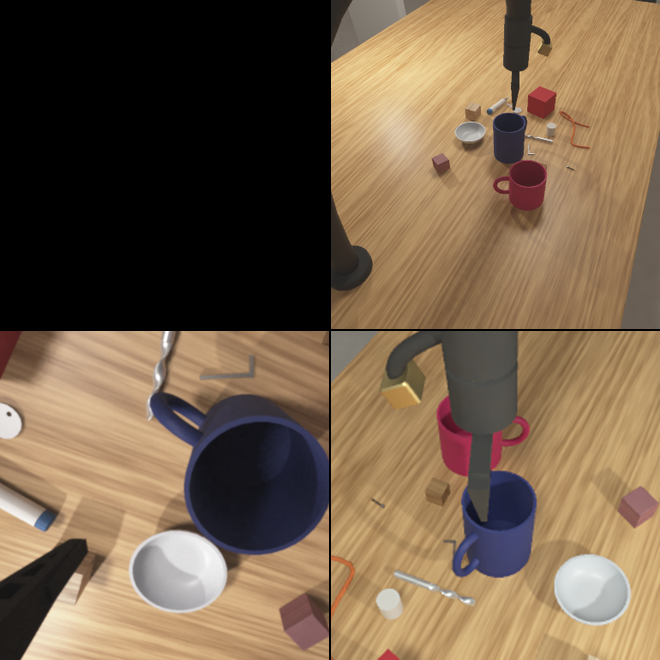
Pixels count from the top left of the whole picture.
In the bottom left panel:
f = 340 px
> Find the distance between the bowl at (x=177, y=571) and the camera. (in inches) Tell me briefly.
The bowl at (x=177, y=571) sits about 12.9 in away.
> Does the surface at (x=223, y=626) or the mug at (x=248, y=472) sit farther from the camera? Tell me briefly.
The surface at (x=223, y=626) is more distant.
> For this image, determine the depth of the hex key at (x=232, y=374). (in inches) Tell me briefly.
Its depth is about 10.1 in.
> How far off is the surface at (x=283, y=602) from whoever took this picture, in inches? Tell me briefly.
13.0 in or so.
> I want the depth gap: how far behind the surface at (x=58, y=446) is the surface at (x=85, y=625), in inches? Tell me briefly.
By about 2.8 in.
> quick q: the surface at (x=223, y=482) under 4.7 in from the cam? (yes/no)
No
